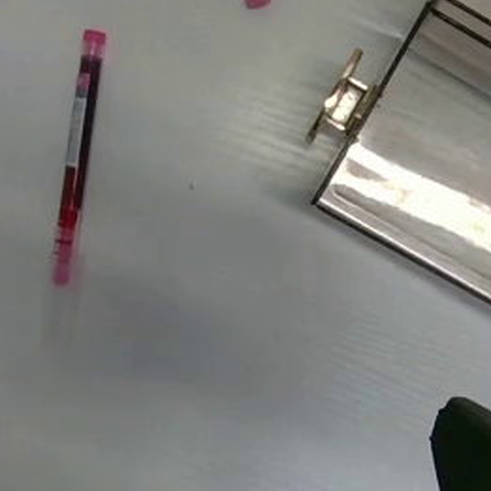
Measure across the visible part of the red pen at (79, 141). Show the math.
Physical size ≈ 11.3 cm
Opposite edges: (59, 285), (95, 30)
Apparent size = √((95 - 59)² + (285 - 30)²) = 258 px
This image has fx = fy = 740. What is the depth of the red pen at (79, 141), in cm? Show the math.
Distance = focal length · physical size / apparent size = 740 · 11.3 / 258 = 32.4 cm
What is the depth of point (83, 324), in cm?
34.1
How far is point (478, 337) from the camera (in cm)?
32.9
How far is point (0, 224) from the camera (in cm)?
33.7
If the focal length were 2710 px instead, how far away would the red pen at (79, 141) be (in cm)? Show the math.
Distance = focal length · physical size / apparent size = 2710 · 11.3 / 258 = 118.7 cm
